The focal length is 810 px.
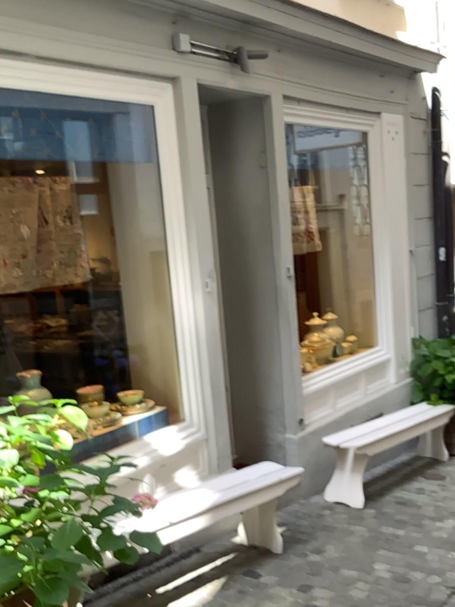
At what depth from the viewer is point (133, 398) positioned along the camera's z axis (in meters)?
4.79

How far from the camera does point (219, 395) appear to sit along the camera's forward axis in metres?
4.77

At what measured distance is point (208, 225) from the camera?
15.8 ft

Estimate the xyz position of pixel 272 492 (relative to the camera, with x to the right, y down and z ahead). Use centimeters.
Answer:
(23, 99, 418)

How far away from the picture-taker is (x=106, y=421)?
4316 mm

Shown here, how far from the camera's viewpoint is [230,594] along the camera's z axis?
152 inches

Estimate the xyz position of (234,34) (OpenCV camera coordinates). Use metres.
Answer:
(0.04, -1.58, 4.88)

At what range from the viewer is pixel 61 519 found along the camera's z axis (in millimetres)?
2471

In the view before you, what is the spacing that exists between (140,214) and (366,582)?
2376 mm

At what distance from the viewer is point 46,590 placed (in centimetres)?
218

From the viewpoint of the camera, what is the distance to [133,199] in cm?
473

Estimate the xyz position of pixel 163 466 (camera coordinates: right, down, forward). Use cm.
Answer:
(-35, 88, 432)

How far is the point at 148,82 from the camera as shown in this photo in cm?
436
